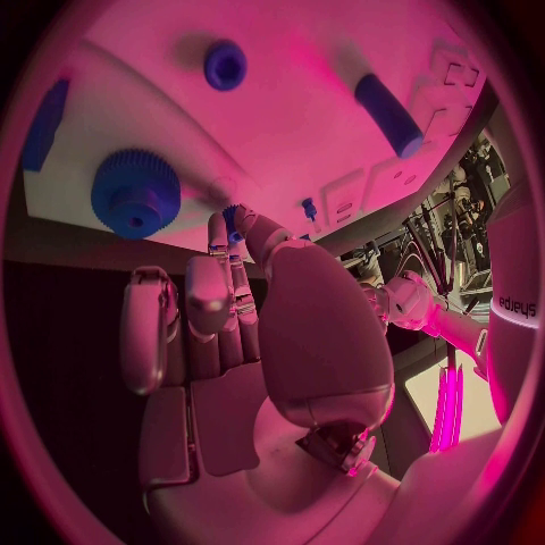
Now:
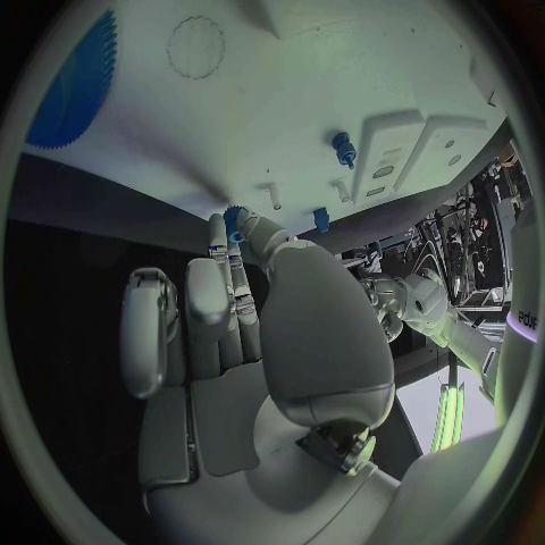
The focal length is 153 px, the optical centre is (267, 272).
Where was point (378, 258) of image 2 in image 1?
[375, 255]
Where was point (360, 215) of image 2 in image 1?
[340, 231]
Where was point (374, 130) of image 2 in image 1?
[326, 194]
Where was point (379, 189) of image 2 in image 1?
[346, 216]
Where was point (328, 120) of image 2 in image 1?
[296, 197]
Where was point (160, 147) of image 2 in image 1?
[200, 227]
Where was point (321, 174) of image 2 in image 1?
[299, 219]
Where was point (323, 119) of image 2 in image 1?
[292, 197]
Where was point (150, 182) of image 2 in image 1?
[190, 243]
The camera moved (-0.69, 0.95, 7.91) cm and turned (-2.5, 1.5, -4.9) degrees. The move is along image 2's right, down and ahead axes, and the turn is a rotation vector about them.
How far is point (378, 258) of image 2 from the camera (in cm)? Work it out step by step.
Match in image 1: (375, 255)
Lens distortion: too large to triangulate
Depth by eye ≈ 124.5 cm
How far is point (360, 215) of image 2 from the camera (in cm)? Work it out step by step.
Match in image 1: (340, 231)
Lens distortion: too large to triangulate
Depth by eye ≈ 24.6 cm
